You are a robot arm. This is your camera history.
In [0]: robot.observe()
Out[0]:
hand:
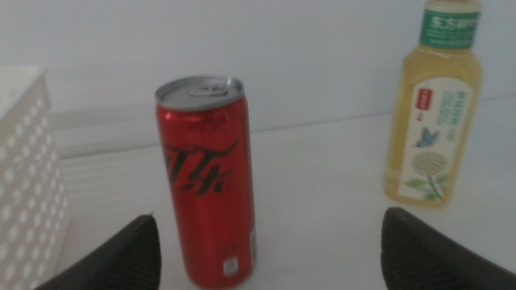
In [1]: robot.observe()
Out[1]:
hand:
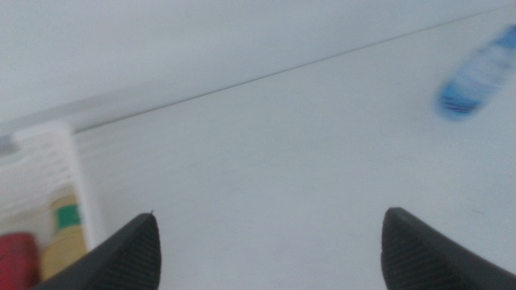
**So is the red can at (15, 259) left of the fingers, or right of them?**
left

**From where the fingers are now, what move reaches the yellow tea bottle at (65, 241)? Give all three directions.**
0.22 m left; 0.18 m down; 0.24 m forward

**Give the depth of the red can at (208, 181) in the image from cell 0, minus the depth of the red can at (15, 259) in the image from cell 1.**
-0.17 m

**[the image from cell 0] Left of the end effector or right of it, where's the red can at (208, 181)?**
left

